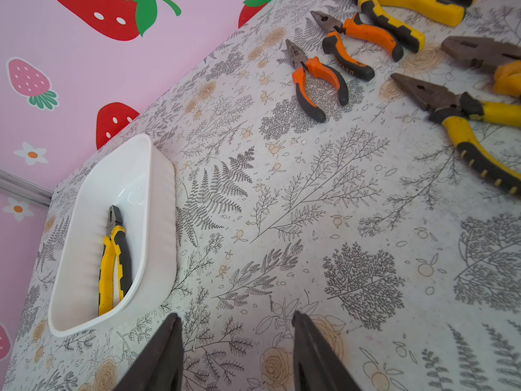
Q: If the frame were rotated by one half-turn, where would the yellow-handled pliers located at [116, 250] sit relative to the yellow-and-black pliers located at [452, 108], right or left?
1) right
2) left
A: 1
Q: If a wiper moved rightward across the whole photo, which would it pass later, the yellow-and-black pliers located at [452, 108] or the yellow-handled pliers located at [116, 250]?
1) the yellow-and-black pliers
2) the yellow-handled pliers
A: 1
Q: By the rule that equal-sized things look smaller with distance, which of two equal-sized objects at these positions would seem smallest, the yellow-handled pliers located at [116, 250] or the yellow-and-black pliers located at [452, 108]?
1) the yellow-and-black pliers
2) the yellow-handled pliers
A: 2
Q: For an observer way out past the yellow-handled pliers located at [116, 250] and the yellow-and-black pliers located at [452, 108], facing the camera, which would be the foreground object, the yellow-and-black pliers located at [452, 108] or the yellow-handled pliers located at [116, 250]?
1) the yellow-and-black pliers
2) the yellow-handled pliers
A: 2
